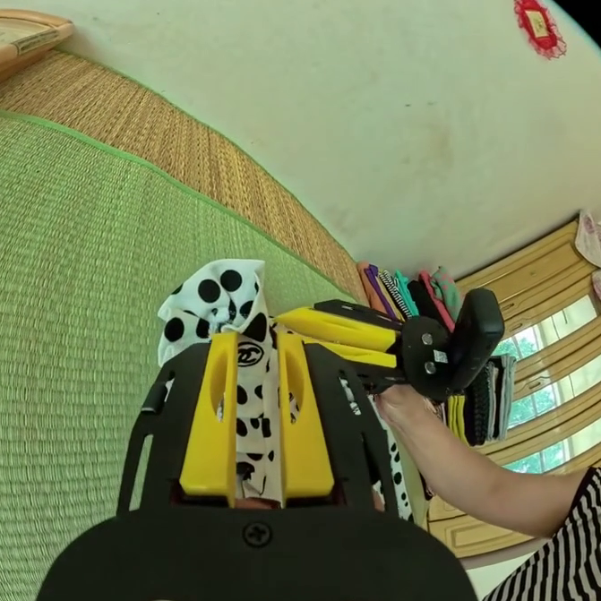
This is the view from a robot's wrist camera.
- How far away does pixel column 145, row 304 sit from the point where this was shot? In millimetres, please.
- I'd estimate 185mm.
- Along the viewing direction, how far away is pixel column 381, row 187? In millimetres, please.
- The camera is 771mm from pixel column 381, row 187.
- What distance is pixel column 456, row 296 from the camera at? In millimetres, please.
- 1145mm or so.
